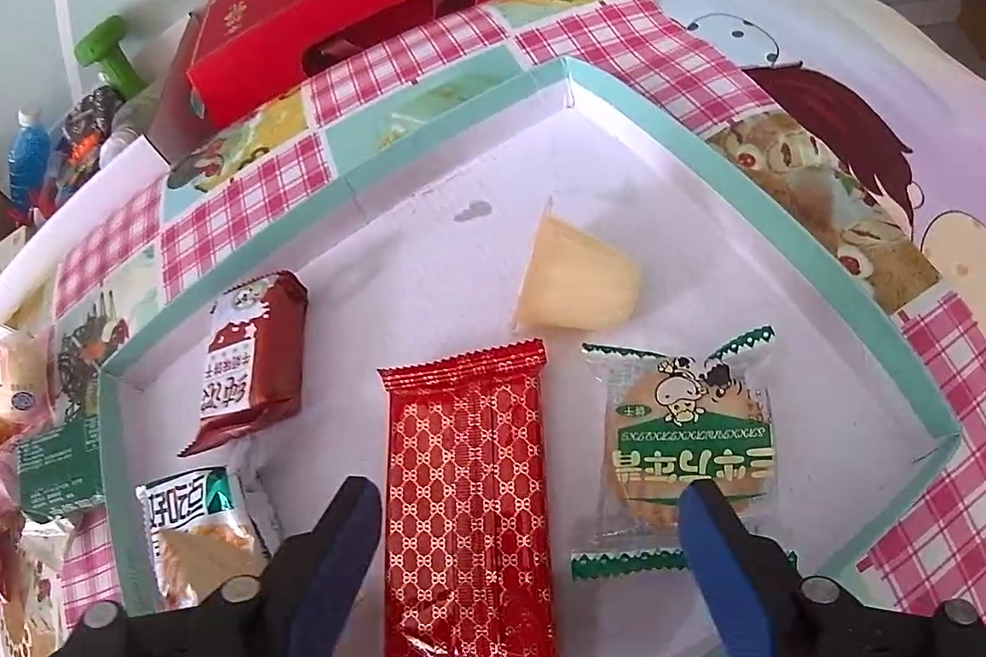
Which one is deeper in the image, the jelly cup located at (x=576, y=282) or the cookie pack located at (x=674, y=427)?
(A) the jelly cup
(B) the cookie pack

A

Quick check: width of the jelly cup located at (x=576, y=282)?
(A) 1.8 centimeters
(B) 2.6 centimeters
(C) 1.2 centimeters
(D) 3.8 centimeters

D

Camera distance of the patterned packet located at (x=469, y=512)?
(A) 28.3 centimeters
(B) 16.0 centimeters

B

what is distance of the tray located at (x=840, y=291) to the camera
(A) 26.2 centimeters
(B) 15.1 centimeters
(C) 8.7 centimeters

B

